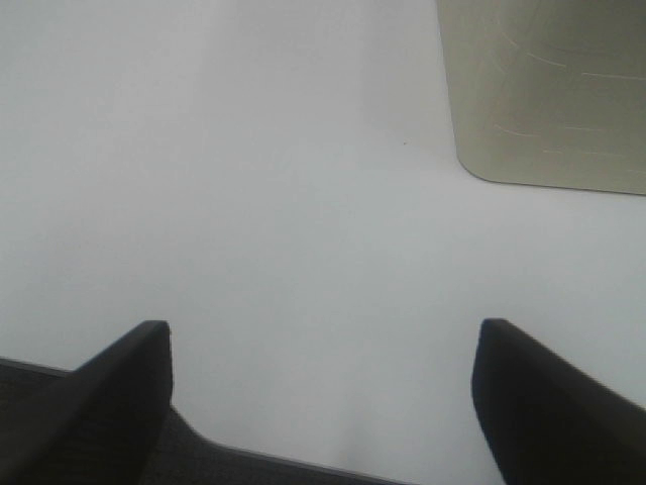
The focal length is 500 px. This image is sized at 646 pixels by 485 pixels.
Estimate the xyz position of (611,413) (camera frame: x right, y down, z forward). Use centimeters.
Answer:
(4.4, 2.9, 7.9)

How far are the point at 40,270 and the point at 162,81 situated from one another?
8.00 inches

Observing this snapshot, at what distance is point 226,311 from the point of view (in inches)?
13.62

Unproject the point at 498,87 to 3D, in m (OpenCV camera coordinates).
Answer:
(0.122, -0.096, 0.355)

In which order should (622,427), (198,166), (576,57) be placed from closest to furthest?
(622,427)
(576,57)
(198,166)

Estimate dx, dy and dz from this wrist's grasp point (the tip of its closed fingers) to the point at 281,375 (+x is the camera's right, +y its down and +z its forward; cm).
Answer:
(-2.7, 6.5, 20.4)

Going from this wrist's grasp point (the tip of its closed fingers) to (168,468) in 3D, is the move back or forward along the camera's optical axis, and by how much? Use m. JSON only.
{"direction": "forward", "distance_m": 0.164}

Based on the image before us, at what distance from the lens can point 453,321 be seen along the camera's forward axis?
352 millimetres

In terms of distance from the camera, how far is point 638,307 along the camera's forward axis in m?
0.366

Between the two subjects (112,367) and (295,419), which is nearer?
(112,367)

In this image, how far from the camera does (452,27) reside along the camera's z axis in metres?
0.475

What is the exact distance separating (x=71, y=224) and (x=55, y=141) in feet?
0.284

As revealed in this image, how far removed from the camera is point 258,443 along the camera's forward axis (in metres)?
0.302

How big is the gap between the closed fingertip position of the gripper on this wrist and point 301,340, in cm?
22.3

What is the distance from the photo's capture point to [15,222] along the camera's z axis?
373mm

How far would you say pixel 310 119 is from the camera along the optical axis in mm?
452

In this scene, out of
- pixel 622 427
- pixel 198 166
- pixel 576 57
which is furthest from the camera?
pixel 198 166

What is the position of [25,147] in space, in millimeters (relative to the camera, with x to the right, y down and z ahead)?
(-240, -63, 412)

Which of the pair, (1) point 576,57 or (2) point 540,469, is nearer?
(2) point 540,469

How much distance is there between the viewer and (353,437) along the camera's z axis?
0.307 meters

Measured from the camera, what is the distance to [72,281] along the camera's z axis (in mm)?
351

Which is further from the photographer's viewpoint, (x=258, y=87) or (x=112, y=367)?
(x=258, y=87)

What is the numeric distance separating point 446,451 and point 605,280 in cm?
17.9

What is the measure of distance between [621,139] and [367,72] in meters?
0.230

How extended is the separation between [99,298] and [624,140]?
38.4 cm

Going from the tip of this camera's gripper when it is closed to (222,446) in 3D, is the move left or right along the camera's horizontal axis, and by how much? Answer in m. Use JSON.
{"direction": "left", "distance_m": 0.060}

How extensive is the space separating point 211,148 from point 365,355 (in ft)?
0.703
